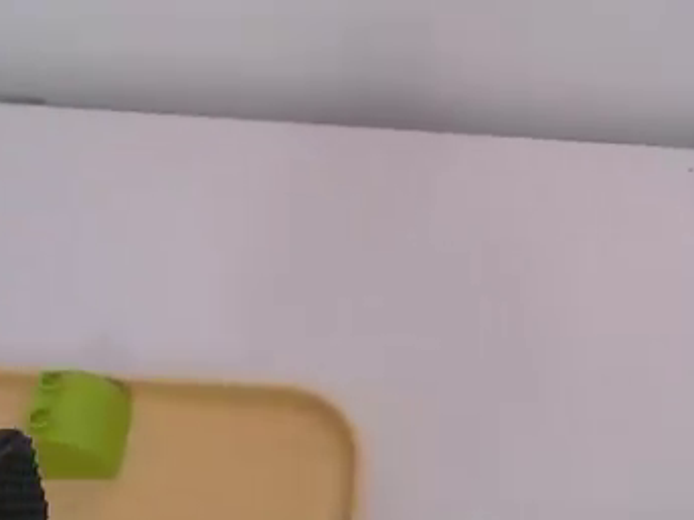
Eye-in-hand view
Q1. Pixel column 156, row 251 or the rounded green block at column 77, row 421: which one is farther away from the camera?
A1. pixel column 156, row 251

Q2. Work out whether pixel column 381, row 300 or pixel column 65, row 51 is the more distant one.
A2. pixel column 65, row 51

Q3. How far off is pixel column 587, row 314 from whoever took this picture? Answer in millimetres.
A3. 394 mm

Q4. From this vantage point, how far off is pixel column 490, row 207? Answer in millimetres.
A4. 445 mm

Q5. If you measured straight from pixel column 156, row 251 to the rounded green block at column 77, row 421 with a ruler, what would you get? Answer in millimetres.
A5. 116 mm

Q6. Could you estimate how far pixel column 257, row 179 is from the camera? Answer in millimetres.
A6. 458 mm

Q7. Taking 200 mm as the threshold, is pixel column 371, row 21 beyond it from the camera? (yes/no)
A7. yes

